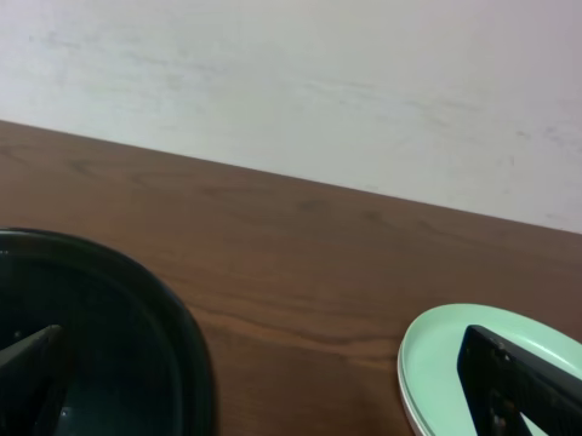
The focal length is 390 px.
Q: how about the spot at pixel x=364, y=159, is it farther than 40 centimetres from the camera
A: Yes
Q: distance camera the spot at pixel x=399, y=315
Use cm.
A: 38.7 centimetres
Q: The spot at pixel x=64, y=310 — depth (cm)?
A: 30.4 centimetres
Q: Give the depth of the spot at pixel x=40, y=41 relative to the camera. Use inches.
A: 21.5 inches
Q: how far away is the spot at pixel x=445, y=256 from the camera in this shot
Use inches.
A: 19.8 inches
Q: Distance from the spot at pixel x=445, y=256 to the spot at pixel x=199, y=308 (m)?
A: 0.316 metres
